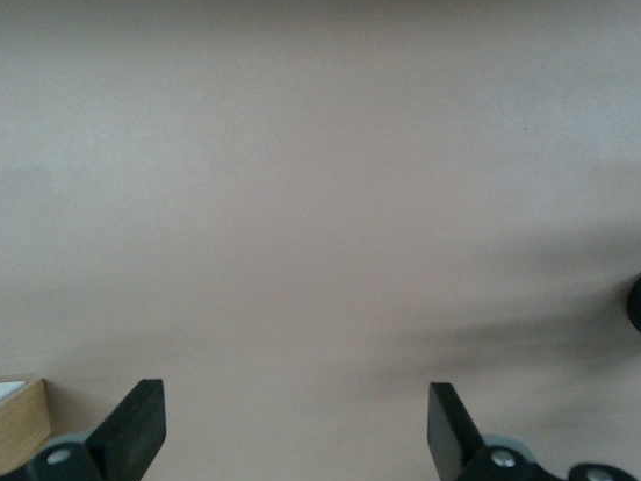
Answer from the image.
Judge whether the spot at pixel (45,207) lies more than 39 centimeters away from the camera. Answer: Yes.
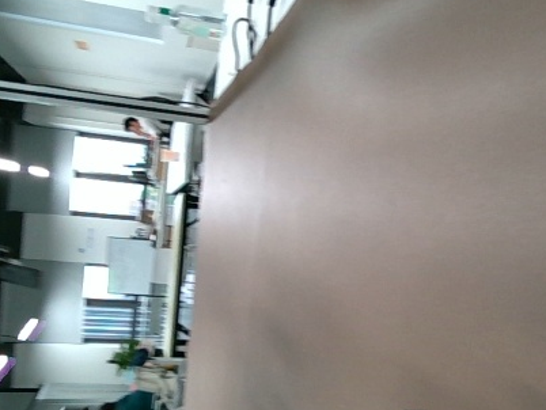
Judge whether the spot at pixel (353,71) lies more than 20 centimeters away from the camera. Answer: Yes.
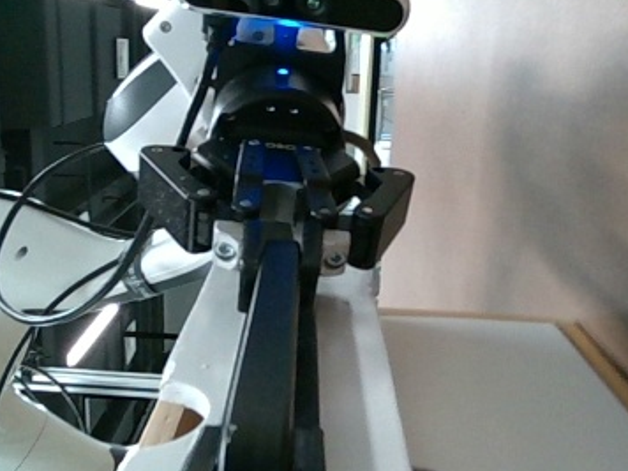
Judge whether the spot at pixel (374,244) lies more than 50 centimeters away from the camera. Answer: No.
